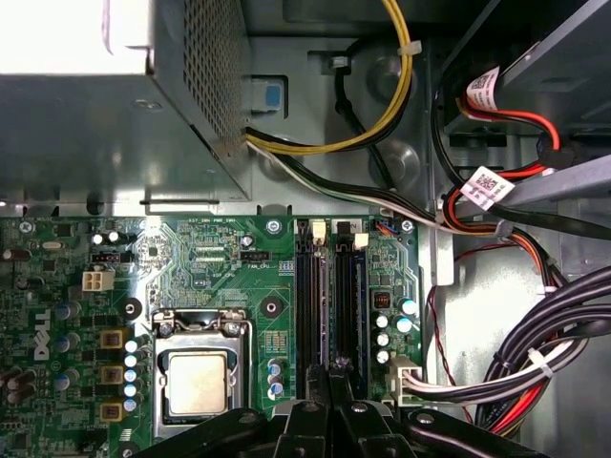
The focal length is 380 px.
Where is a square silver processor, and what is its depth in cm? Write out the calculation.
Position in the image: (196, 391)
Edge pixels: (195, 351), (197, 415)
Span in the image = √((197 - 195)² + (415 - 351)²) = 64 px
Actual span ≈ 3.3 cm
Depth = focal length × actual span / span in the image = 380 × 3.3 / 64 = 19.6 cm
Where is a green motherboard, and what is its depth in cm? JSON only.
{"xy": [117, 305], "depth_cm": 20.3}
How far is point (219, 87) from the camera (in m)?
0.127
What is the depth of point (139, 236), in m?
0.205
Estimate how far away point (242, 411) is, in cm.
10.1
